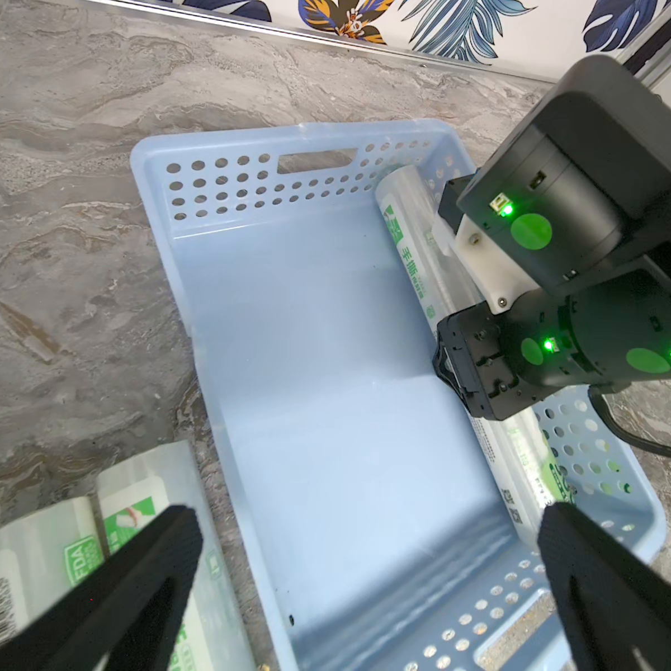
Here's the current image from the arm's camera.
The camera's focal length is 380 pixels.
Question: If the end effector travels 14 centimeters straight along where it's pointed, does it stop short of the basket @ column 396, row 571? Return JSON.
Answer: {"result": false}

Question: Which way to the basket from the tool tip, left or right? Return JSON.
Answer: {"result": "right"}

